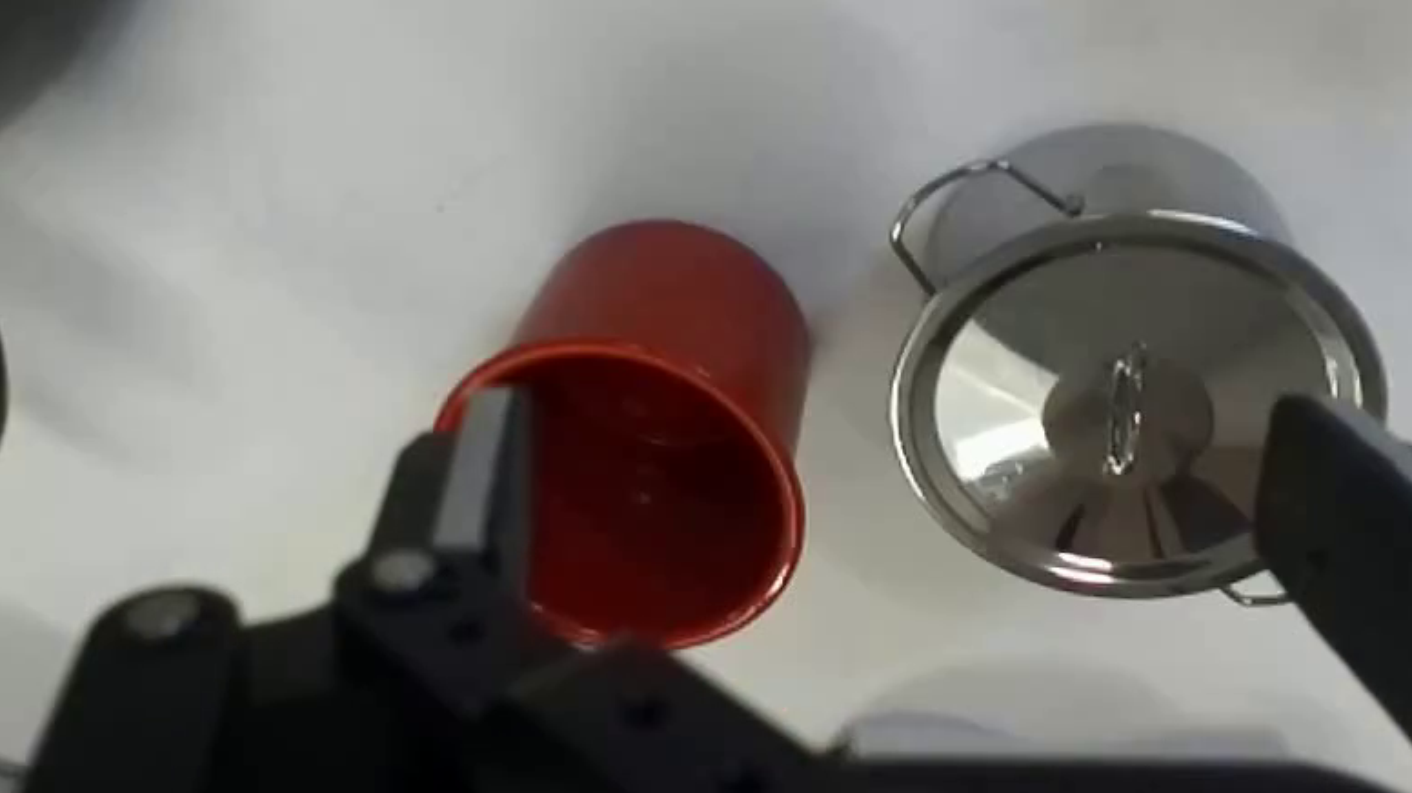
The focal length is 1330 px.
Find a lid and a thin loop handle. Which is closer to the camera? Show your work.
Lid: pixel (1101, 361), depth ≈ 28.9 cm
Thin loop handle: pixel (988, 164), depth ≈ 33.7 cm
Compare the depths: 28.9 < 33.7
Closer: lid
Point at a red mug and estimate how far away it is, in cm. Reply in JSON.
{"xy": [657, 355], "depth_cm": 29.8}
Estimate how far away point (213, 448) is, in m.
0.454
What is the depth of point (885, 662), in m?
0.432
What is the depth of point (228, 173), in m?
0.399
